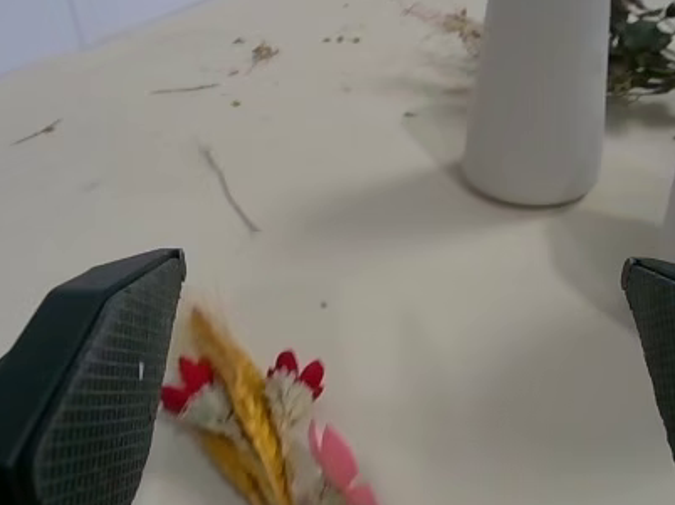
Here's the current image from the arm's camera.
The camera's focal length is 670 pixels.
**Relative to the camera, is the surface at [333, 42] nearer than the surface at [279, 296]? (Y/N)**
N

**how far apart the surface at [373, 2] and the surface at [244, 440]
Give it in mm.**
592

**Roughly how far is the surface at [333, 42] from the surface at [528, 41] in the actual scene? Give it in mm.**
335

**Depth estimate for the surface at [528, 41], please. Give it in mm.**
303

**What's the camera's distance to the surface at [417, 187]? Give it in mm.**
392

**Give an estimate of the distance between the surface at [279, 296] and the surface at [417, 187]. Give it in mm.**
120

